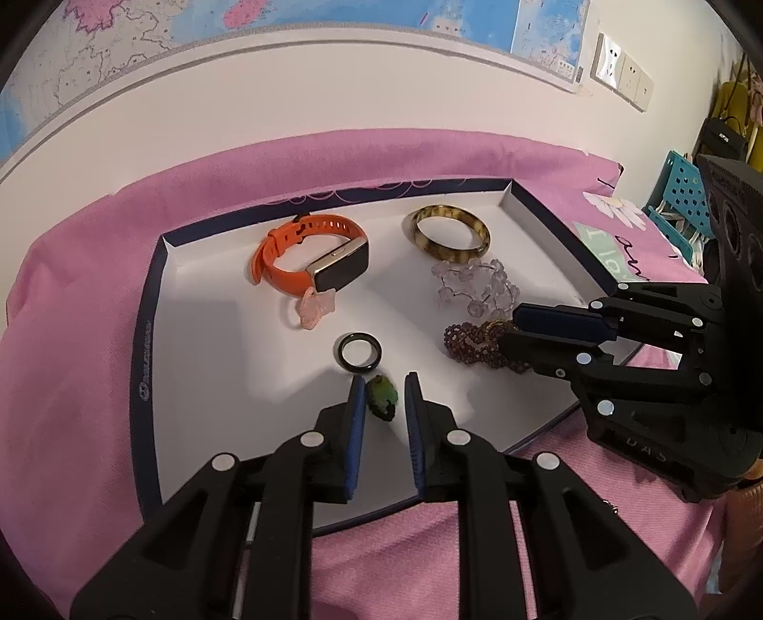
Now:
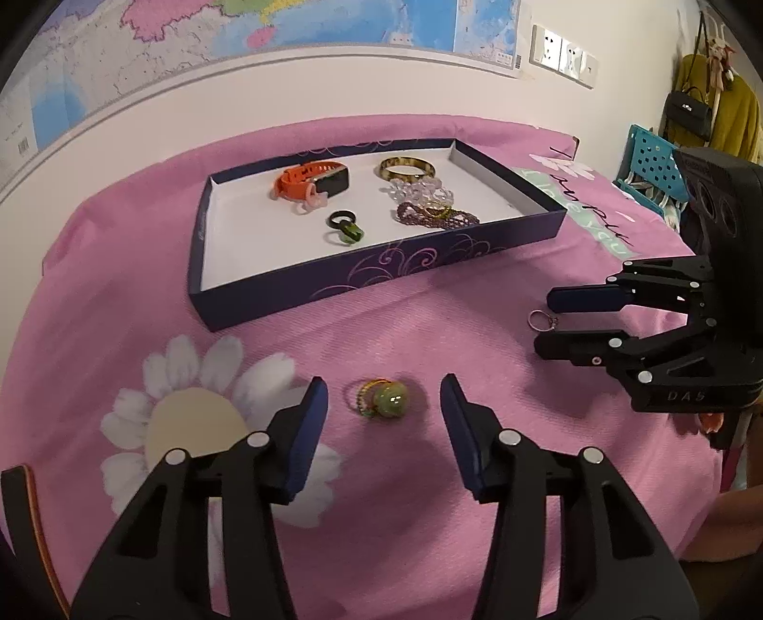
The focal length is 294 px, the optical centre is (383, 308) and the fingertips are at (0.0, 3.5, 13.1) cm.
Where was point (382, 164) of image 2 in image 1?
[415, 218]
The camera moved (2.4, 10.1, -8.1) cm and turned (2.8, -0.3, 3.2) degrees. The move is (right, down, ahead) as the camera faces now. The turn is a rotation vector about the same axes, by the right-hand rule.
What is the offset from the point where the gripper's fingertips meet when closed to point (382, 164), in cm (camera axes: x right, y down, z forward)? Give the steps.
Same point in image 1: (415, 218)
Lens distortion: too large to triangulate
Estimated depth ≈ 30.0 cm
Right of the camera ≈ -0.1 cm
Down from the camera ≈ -16.0 cm
Offset = (right, down, depth) - fingertips = (-0.1, -16.0, 30.0) - (0.0, 3.5, 13.1) = (-0.1, -19.5, 16.9) cm
If I closed now, would that point be between the fingertips? no
